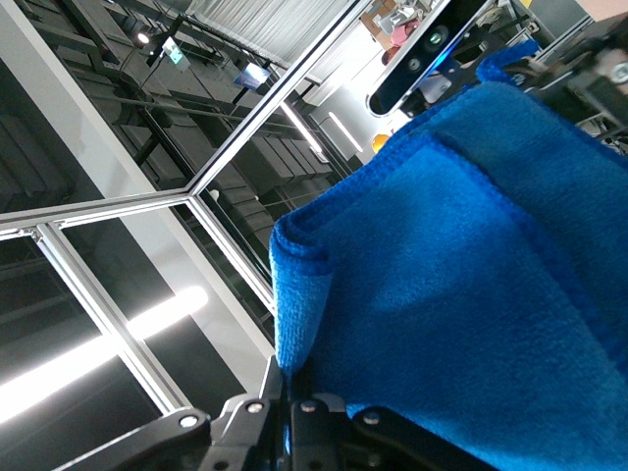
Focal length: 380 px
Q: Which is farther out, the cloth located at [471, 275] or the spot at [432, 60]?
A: The spot at [432, 60]
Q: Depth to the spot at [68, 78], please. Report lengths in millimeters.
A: Roughly 2540 millimeters
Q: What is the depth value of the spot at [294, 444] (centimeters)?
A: Roughly 9.2 centimeters
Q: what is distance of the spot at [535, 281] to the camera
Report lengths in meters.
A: Roughly 0.139 meters
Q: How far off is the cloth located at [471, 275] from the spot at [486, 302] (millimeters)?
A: Roughly 11 millimeters
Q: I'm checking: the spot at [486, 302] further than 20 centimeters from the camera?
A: No
